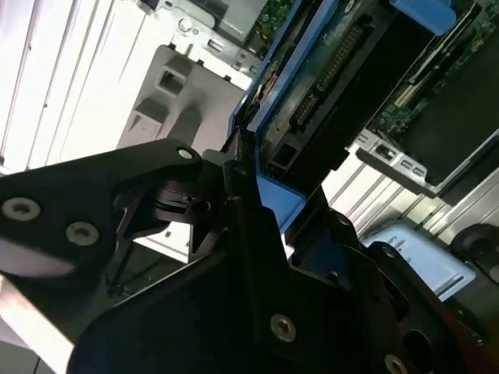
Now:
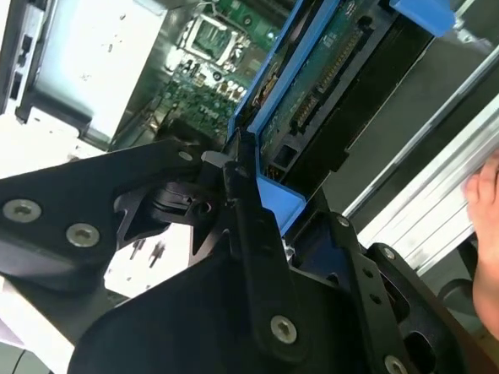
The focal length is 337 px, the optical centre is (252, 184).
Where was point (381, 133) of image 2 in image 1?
out of view
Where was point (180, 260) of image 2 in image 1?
hidden
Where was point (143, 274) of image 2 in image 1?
hidden
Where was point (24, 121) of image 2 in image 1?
[152, 7]
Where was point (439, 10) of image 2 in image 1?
moved
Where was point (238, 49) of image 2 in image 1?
out of view
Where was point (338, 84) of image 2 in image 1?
moved
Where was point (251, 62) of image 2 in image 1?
out of view
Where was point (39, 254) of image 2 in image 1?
on the gripper
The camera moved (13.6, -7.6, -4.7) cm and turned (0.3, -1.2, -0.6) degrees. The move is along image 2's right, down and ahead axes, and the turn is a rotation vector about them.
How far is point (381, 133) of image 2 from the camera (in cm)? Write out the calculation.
Same point in image 1: out of view, so can't triangulate
Depth by eye ≈ 37.7 cm
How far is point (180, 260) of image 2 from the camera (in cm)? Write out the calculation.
Same point in image 1: hidden, so can't triangulate
Depth by eye ≈ 61.4 cm
